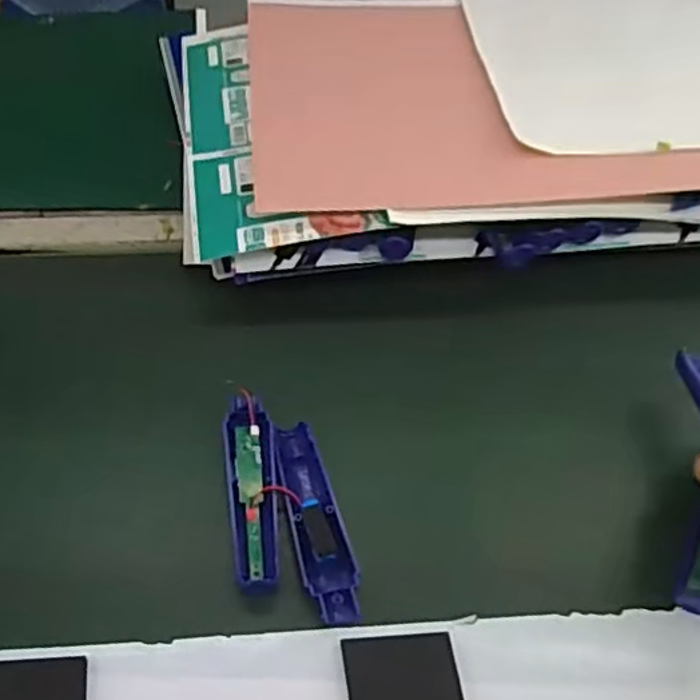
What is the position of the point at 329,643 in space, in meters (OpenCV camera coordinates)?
(-0.016, 0.208, 0.508)

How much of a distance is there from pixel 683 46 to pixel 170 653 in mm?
805

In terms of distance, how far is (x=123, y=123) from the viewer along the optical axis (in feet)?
5.968

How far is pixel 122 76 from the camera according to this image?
5.872 ft

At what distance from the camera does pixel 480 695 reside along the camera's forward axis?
0.495m

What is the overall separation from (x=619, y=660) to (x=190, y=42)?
0.754 metres

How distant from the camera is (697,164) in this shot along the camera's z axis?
2.446 ft

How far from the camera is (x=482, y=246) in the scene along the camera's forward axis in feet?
2.380

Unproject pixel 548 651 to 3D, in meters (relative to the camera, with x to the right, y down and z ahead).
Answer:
(0.133, 0.212, 0.526)

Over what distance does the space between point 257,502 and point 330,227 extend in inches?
9.77

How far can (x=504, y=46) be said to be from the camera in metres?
0.902

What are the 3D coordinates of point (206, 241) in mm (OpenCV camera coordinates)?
(-132, -90, 674)

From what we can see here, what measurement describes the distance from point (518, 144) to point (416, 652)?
0.455 metres

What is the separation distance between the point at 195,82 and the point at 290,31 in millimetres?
118

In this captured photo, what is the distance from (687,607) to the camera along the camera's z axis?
21.74 inches

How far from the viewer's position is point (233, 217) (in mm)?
689

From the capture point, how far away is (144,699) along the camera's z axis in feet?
1.503
